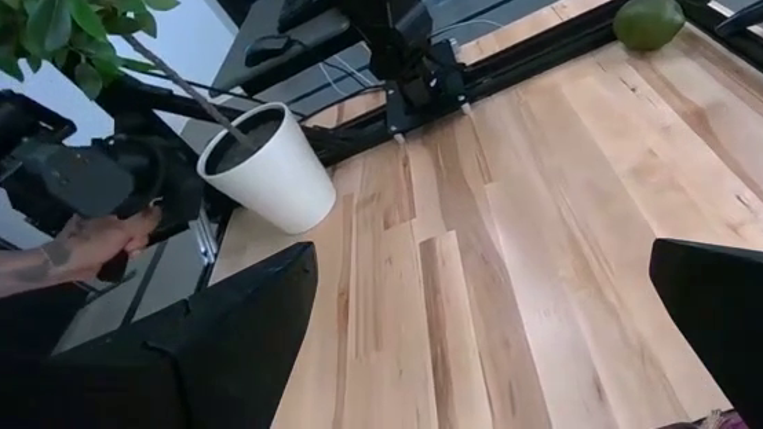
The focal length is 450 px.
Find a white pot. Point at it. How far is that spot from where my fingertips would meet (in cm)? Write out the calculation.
Where the fingertips would meet: at (488, 256), depth ≈ 10.9 cm
White pot: at (278, 183), depth ≈ 53.4 cm
Forward = object depth - fingertip depth = 53.4 - 10.9 = 42.5 cm
Right of the fingertips ≈ -21.2 cm
Down from the fingertips ≈ -1.6 cm
Straight-line distance = sqrt(forward^2 + right^2 + down^2) = sqrt(42.5^2 + (-21.2)^2 + (-1.6)^2) = 47.5 cm
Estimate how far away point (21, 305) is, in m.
2.091
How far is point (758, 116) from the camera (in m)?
0.431
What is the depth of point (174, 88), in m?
0.613
